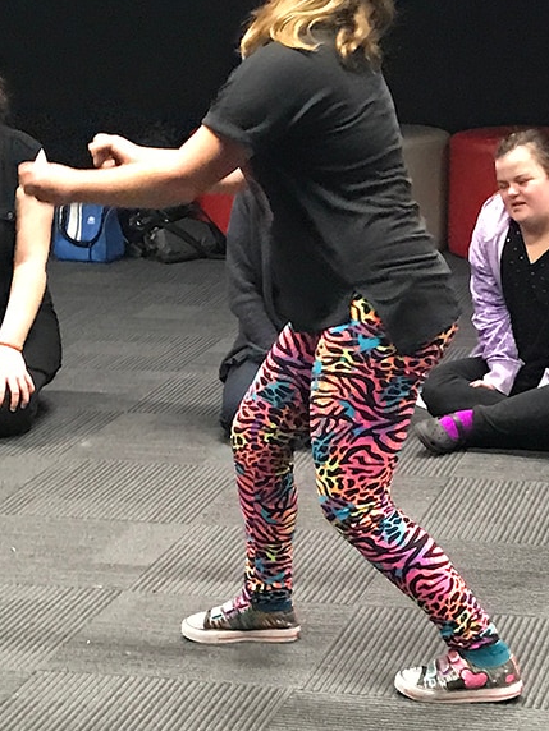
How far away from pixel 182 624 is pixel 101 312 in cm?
259

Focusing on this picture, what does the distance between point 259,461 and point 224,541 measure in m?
0.68

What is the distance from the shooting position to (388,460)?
2454 millimetres

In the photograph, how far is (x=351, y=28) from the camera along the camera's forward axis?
2301 mm

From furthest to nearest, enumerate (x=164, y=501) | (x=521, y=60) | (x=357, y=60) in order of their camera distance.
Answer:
(x=521, y=60)
(x=164, y=501)
(x=357, y=60)

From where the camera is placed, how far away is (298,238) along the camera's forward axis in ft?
7.85

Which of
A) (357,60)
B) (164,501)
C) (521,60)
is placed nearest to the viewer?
(357,60)

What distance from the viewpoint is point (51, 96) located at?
6.84 meters

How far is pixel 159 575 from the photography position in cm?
307

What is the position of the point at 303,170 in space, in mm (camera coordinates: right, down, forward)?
(41, -272, 2330)

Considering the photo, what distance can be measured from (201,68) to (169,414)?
9.36 feet

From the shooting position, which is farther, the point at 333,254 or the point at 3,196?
the point at 3,196

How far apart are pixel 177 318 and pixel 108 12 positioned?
6.53 ft

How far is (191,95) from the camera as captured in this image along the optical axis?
670cm

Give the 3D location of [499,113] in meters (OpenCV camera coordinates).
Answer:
(0.86, -0.97, 6.41)

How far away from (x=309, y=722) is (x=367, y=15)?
104cm

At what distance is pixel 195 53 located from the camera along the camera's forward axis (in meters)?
6.67

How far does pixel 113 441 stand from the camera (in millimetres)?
3917

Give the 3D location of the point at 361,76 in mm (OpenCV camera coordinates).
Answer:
(120, -399, 2304)

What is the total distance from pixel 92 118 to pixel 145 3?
0.53m

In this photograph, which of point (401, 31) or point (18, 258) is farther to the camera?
point (401, 31)

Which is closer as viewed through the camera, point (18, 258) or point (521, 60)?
point (18, 258)

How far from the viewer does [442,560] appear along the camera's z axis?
2484mm
